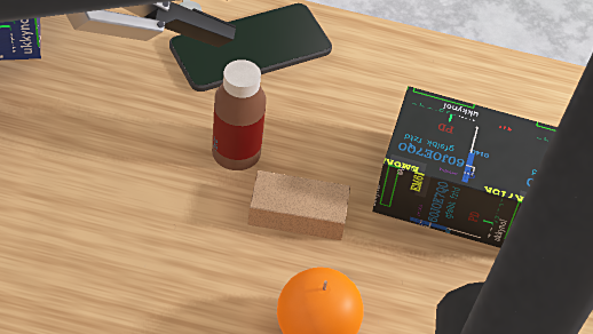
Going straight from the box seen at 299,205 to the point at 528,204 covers 391 millimeters.
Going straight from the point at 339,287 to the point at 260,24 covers 334 millimeters.
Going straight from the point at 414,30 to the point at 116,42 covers 287 millimeters.
